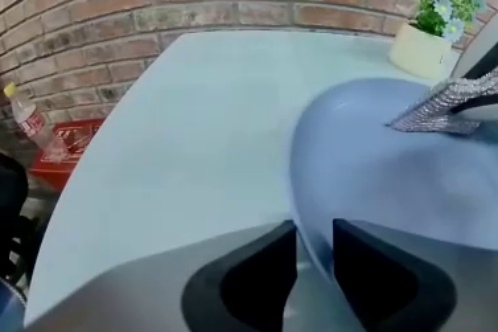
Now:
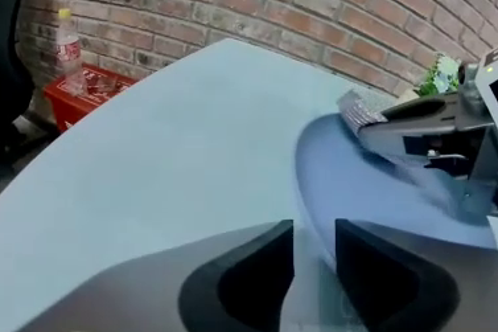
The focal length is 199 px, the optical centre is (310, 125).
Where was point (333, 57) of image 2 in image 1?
[305, 13]
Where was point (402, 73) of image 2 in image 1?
[388, 8]
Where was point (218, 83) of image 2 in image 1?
[181, 96]
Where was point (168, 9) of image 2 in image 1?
[109, 32]
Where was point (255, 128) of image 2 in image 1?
[241, 140]
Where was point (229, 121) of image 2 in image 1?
[205, 142]
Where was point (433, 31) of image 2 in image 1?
out of view
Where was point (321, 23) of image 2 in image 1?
out of view
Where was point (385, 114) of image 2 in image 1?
moved
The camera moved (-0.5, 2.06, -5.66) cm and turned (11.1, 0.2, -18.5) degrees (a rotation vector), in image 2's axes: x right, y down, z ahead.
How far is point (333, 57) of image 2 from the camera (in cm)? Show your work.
In image 1: (305, 13)
Lens distortion: too large to triangulate
Estimated depth ≈ 52.0 cm
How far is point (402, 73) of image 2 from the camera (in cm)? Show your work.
In image 1: (388, 8)
Lens distortion: too large to triangulate
Estimated depth ≈ 54.8 cm
